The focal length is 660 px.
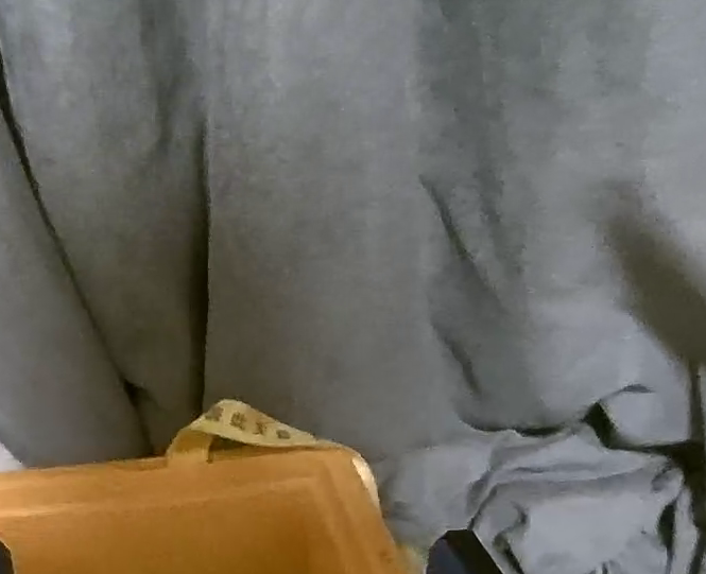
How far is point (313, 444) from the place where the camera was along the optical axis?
325 mm

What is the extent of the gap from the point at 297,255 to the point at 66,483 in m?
0.16

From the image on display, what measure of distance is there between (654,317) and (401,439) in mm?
174

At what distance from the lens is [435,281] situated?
16.11 inches

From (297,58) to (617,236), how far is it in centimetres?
18.0

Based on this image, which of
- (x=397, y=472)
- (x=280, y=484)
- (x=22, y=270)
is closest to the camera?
(x=22, y=270)

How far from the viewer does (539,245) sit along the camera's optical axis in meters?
0.35

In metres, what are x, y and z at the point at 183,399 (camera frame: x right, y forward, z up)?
(-0.097, 0.363, -0.064)

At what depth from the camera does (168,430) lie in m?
0.37

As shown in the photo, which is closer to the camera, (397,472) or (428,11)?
(428,11)

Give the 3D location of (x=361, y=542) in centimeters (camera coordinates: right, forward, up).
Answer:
(0.6, 26.4, -10.8)

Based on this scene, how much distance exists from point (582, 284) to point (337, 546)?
196 millimetres

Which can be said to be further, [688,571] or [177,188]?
[688,571]

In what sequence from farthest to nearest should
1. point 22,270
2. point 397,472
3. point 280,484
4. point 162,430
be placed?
point 397,472 > point 162,430 > point 280,484 > point 22,270

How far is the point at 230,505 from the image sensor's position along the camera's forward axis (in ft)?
1.03

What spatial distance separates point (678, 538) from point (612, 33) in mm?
320

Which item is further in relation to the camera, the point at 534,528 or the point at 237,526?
the point at 534,528

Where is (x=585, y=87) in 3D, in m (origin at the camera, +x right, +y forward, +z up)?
(0.113, 0.289, 0.095)

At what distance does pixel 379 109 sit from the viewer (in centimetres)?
29.8

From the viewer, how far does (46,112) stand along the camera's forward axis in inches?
10.87

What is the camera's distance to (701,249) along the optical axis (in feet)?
0.96

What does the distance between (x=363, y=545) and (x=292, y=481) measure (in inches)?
2.77

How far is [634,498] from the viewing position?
1.275 ft
